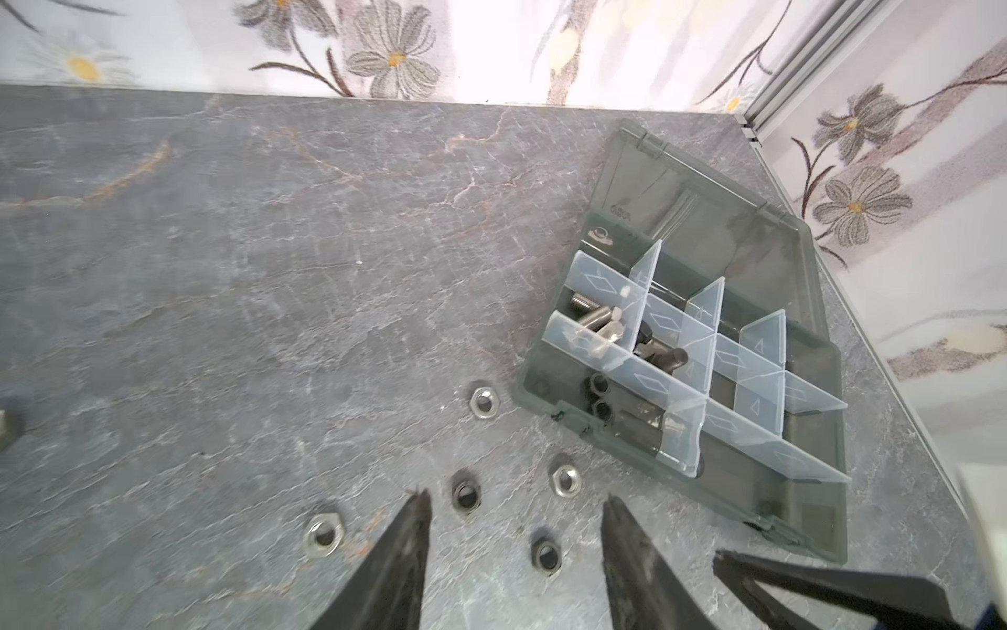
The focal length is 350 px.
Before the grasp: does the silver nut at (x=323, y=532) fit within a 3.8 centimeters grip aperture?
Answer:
Yes.
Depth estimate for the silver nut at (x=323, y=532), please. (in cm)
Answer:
Approximately 24.2 centimeters.
